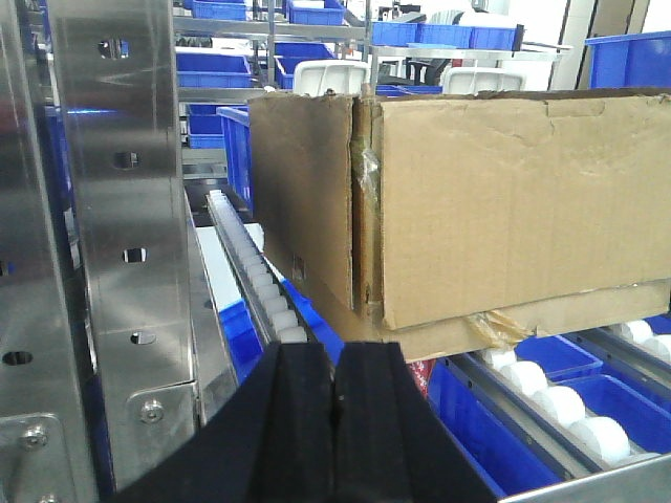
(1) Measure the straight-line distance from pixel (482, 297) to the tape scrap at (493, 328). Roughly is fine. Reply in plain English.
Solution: From pixel (482, 297) to the tape scrap at (493, 328) it is 3 centimeters.
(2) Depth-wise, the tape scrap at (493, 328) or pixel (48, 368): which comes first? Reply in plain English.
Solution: Measured from the camera, the closer of the tape scrap at (493, 328) and pixel (48, 368) is pixel (48, 368).
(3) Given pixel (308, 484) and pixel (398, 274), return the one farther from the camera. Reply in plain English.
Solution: Depth comparison of pixel (308, 484) and pixel (398, 274): the farther is pixel (398, 274).
